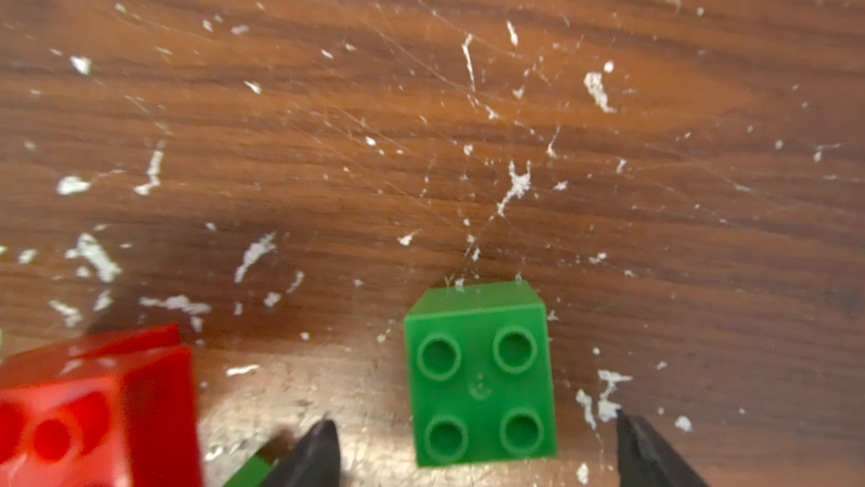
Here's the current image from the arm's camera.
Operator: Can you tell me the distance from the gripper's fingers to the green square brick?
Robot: The gap is 0.8 inches.
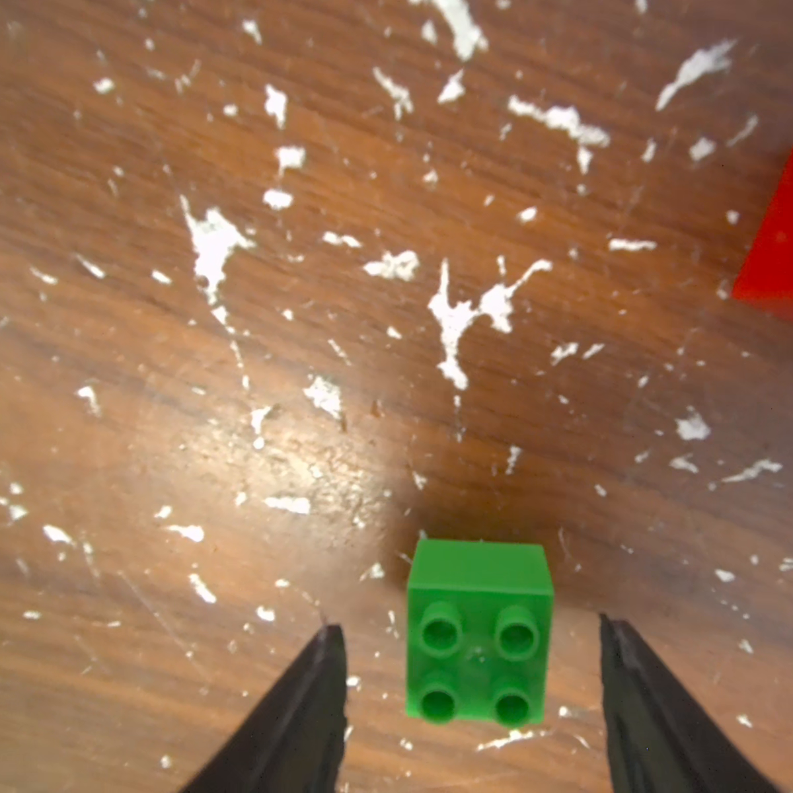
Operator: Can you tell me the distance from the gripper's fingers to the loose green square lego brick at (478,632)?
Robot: The gap is 0.2 inches.
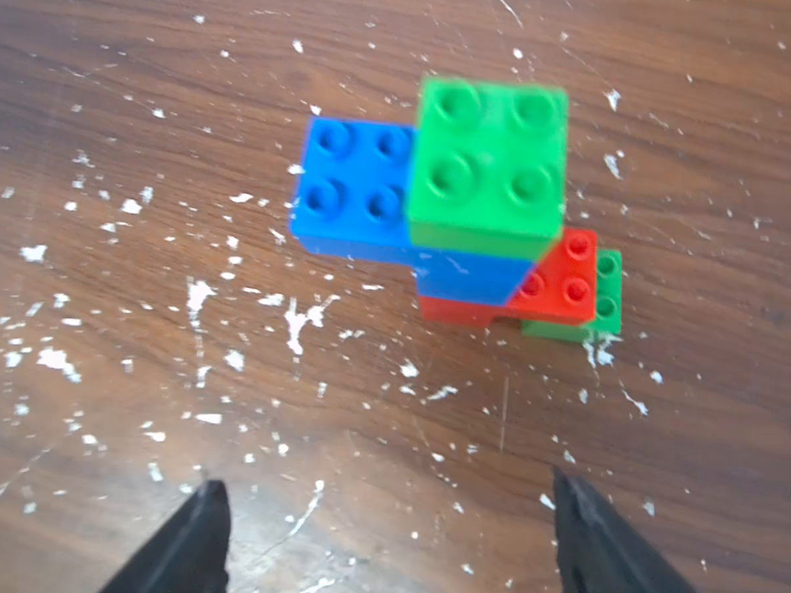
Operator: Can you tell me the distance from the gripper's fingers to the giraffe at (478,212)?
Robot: The gap is 2.5 inches.
